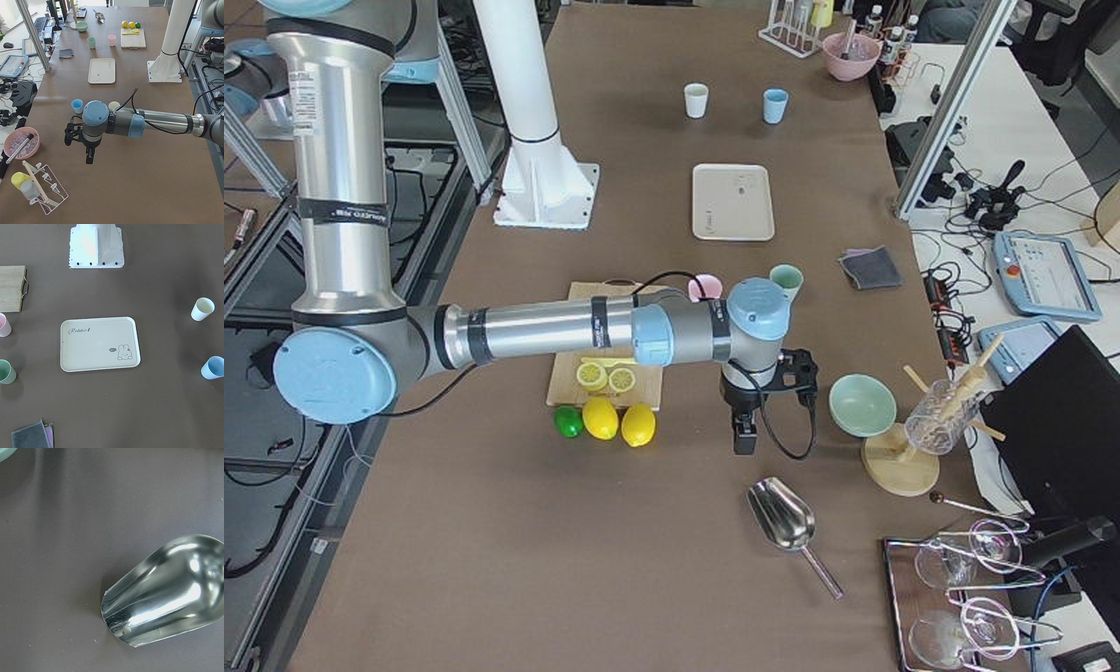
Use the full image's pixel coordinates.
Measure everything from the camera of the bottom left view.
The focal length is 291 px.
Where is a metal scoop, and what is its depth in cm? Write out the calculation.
Location: (169, 591)
Opposite edges: (177, 539), (205, 625)
Size in the image = √((205 − 177)² + (625 − 539)²) = 90 px
Actual size ≈ 10.0 cm
Depth = focal length × actual size / size in the image = 291 × 10.0 / 90 = 32.3 cm
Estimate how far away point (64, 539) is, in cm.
33.6
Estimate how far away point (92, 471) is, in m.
0.338
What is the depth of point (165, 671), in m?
0.340
